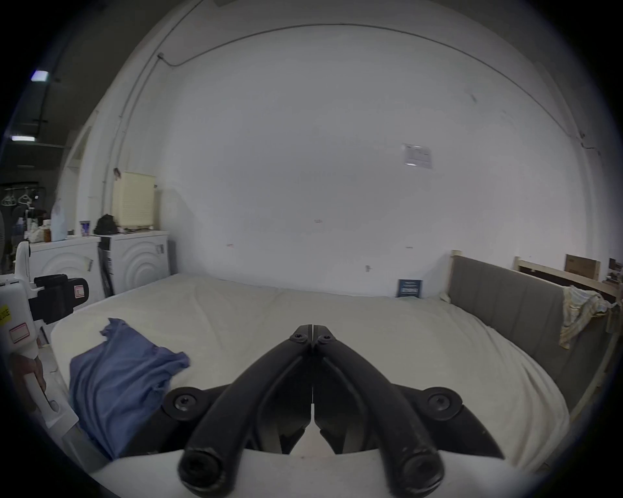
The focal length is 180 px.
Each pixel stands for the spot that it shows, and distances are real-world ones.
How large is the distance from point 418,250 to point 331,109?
116.4 cm

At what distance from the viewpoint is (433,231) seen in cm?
107.0

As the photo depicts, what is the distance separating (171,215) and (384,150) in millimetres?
1833

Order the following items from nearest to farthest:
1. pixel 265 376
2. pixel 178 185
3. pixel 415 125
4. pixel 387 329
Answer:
pixel 265 376 → pixel 387 329 → pixel 415 125 → pixel 178 185

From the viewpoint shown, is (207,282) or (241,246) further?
(241,246)

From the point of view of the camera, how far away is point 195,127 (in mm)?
1229

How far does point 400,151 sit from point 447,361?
1224mm

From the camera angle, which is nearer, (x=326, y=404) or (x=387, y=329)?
(x=326, y=404)

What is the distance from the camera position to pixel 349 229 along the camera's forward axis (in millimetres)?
1154

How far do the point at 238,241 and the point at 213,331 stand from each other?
78.9 cm

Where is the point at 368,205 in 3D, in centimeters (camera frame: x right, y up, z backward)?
(36.5, 27.9, -112.2)

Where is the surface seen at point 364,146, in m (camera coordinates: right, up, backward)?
(0.354, 0.688, -1.082)

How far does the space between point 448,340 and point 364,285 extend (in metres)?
0.67

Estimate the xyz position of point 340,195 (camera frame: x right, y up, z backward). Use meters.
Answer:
(0.187, 0.349, -1.140)

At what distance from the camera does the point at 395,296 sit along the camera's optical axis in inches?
45.17

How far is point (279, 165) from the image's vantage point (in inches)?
46.21

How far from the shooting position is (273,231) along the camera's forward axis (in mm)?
1226

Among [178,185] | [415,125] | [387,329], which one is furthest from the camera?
[178,185]

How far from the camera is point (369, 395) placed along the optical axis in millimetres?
49

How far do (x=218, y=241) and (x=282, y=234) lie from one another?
52.3 cm

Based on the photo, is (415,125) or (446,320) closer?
(446,320)

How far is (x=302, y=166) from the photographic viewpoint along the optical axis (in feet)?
3.78

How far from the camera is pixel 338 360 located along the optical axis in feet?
0.24
